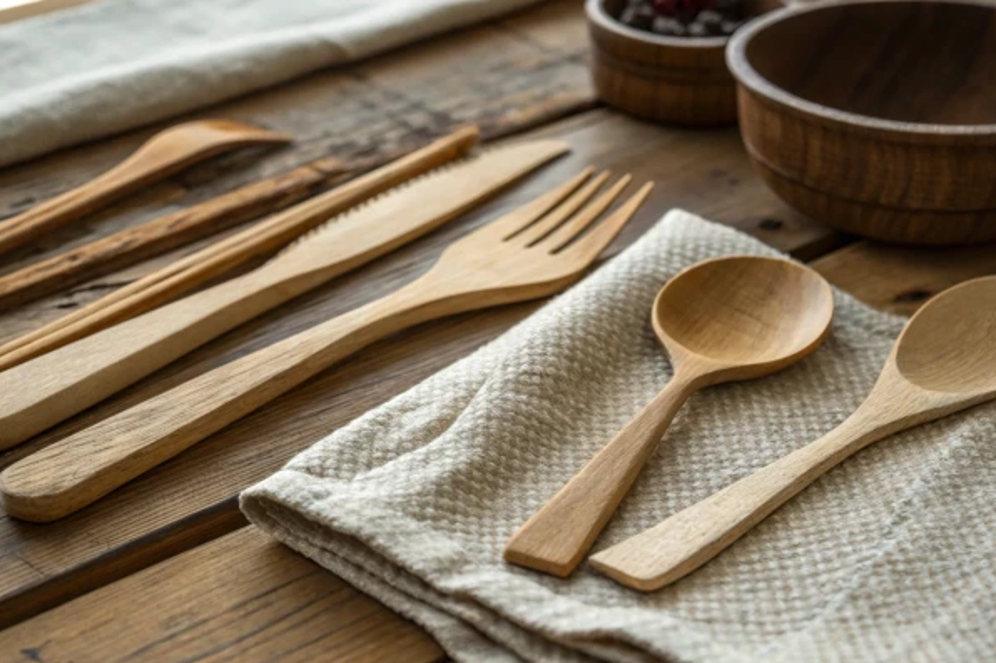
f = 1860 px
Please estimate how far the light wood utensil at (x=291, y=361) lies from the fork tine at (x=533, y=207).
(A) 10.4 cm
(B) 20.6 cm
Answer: (A) 10.4 cm
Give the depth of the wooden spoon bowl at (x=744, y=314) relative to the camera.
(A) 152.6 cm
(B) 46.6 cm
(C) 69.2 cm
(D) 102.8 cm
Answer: (B) 46.6 cm
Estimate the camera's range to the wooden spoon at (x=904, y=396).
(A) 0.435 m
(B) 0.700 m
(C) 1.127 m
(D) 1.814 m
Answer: (A) 0.435 m
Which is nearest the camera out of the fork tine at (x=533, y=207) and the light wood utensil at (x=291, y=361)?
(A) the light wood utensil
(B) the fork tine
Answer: (A) the light wood utensil
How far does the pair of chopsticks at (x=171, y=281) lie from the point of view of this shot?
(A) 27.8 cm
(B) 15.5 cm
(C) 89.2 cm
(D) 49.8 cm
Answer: (D) 49.8 cm
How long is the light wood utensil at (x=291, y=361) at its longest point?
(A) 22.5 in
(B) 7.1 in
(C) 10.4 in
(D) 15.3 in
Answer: (B) 7.1 in
